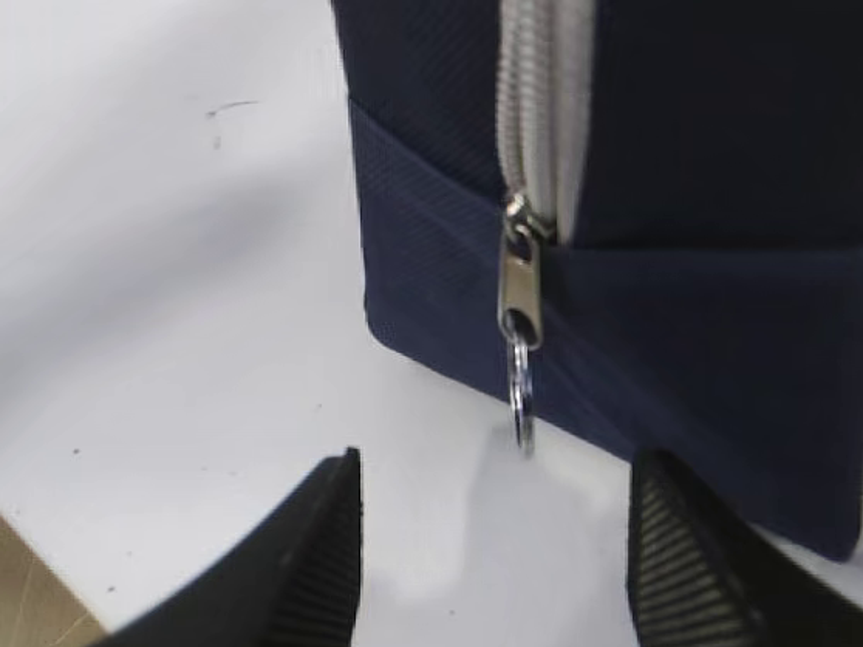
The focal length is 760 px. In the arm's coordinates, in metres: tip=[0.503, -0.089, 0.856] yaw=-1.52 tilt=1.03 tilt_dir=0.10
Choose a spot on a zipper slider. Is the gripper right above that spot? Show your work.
Zipper slider: pixel (528, 236)
Going straight down, the gripper lands at: (509, 621)
Offset right in the picture ~ 0.008 m
Offset up in the picture ~ 0.039 m
Picture right, in the arm's axes = (cos(yaw), sin(yaw)) = (cos(-1.52), sin(-1.52)) = (0.051, -0.999)
Picture up, in the arm's axes = (-sin(yaw), cos(yaw)) = (0.999, 0.051)
Move = offset right * picture right + offset up * picture up = 0.008 * (0.051, -0.999) + 0.039 * (0.999, 0.051) = (0.039, -0.006) m
Goal = tip + move = (0.503, -0.089) + (0.039, -0.006) = (0.542, -0.095) m
Distance to move = sqrt(0.039**2 + (-0.006)**2) = 0.039 m
Lined up (within 0.02 m)? 0.039 >= 0.02, so no
